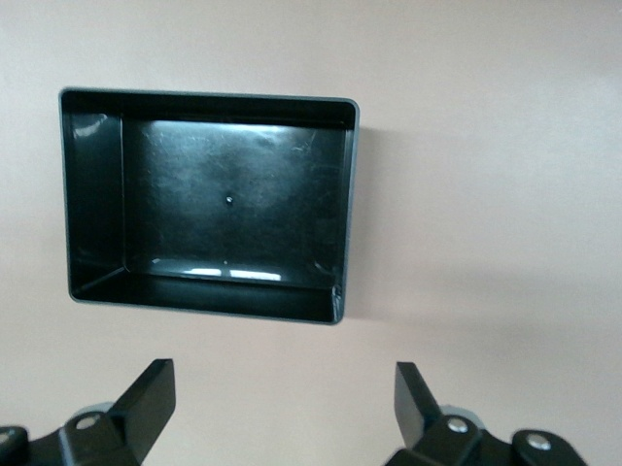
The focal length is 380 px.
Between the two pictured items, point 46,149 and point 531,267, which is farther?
point 46,149

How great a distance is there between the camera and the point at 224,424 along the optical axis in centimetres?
54.3

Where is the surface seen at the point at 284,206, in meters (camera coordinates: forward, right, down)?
(0.481, -0.037, -0.036)

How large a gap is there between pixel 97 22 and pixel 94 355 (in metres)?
0.46

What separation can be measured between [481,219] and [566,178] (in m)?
0.11

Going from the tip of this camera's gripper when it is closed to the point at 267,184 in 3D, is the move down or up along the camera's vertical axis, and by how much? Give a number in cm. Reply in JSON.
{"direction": "up", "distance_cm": 12.3}

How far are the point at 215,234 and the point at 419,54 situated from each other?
342 mm

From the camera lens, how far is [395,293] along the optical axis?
0.50 meters

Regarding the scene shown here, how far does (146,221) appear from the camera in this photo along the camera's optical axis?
499mm

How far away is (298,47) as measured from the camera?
0.47 m

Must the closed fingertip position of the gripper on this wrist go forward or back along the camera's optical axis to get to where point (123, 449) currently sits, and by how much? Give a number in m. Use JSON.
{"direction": "back", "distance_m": 0.070}

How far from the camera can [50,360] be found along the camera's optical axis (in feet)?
1.81

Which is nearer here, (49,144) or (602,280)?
(602,280)

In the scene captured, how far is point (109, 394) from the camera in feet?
1.80

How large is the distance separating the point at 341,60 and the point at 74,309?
50.7 cm

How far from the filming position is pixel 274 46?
0.47m

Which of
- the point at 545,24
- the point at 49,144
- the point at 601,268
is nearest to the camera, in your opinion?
the point at 545,24

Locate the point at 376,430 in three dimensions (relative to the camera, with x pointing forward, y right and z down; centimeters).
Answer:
(52.5, 8.9, 27.6)

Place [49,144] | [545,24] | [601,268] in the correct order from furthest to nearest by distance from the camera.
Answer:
[49,144]
[601,268]
[545,24]

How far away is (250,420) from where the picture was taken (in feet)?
1.77

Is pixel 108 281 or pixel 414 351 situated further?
pixel 414 351

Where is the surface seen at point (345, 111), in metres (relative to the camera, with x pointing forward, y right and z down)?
(0.387, 0.033, -0.127)

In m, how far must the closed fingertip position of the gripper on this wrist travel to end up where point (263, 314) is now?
0.25

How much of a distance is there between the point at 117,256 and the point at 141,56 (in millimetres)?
263

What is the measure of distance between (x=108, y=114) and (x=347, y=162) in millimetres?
292

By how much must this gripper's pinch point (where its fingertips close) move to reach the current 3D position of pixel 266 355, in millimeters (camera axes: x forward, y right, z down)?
(362, -55, 110)

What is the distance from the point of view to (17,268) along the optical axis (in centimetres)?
53.9
